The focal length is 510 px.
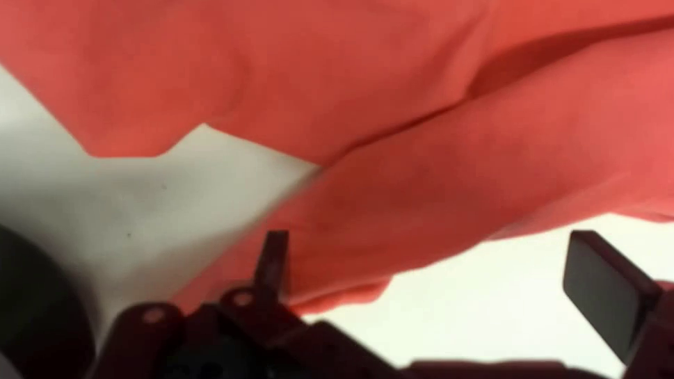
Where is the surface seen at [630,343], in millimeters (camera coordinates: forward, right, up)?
(129, 73, -38)

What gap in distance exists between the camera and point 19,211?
20.5 centimetres

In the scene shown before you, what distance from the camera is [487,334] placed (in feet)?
0.79

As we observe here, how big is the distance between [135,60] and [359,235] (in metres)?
0.09

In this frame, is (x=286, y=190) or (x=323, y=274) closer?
(x=323, y=274)

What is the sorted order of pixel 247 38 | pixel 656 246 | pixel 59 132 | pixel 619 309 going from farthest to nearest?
pixel 656 246 → pixel 59 132 → pixel 247 38 → pixel 619 309

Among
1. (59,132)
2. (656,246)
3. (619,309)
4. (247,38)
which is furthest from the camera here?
(656,246)

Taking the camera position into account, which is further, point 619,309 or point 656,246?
point 656,246

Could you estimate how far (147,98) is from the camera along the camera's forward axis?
16.2 cm

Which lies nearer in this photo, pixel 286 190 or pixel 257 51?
pixel 257 51

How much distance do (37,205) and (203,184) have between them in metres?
0.07

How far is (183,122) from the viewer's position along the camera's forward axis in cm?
17.2

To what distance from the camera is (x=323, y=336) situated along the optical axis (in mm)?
95

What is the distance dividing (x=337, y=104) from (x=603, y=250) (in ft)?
0.32

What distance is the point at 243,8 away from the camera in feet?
0.52

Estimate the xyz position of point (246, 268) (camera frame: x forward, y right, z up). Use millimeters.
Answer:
(180, -32, -28)

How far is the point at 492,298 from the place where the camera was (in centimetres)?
23.4

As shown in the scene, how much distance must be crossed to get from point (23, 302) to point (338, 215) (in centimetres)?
11.4

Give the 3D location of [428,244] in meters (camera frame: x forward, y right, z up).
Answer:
(0.170, 0.030, -0.018)

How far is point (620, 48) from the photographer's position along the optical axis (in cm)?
17.3

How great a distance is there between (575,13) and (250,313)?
0.522 feet

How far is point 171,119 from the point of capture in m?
0.17

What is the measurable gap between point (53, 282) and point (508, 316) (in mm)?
195
